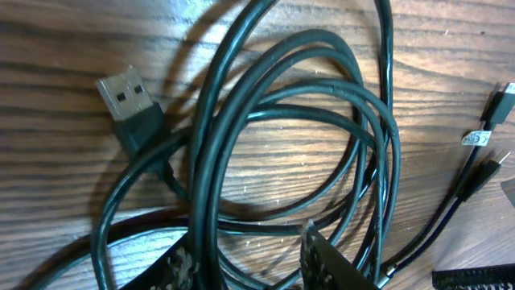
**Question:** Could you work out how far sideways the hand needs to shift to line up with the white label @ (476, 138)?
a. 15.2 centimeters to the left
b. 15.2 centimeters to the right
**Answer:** b

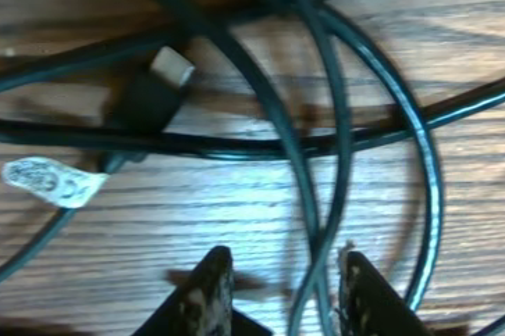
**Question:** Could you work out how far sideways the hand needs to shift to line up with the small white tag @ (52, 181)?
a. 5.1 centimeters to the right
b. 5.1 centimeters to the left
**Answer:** b

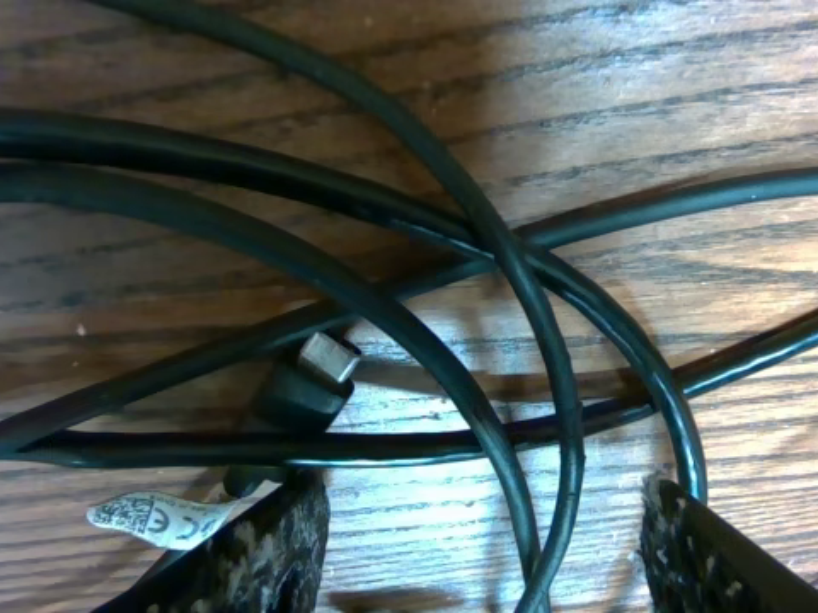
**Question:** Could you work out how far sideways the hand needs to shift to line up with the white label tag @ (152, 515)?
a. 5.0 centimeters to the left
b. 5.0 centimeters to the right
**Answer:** a

